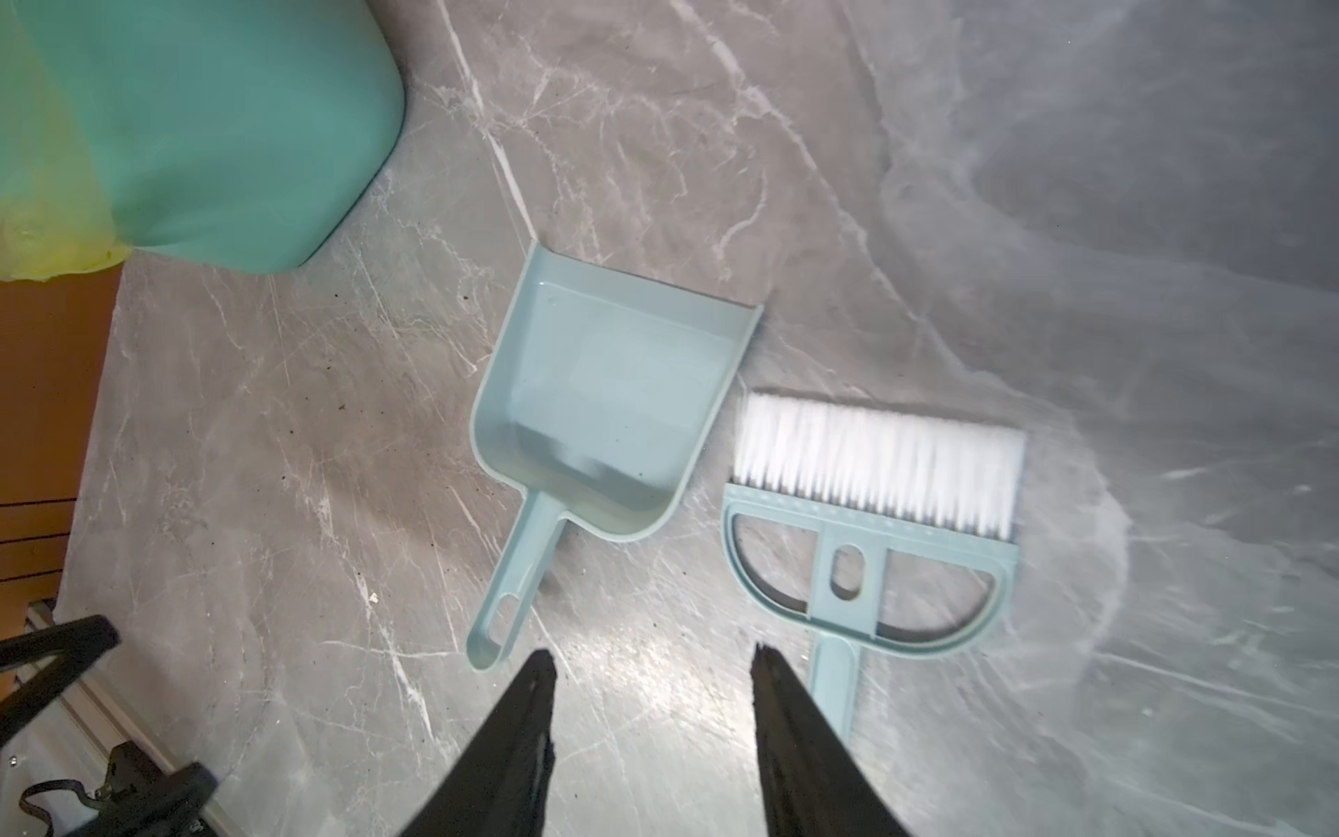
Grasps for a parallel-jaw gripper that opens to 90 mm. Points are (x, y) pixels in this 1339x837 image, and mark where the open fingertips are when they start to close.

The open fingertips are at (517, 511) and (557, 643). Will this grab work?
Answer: Yes

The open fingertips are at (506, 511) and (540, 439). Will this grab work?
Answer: Yes

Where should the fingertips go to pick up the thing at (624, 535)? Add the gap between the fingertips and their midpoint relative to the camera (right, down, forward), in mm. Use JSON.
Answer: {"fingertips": [[501, 521], [589, 587]], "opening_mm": 60, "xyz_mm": [-57, 71, 243]}

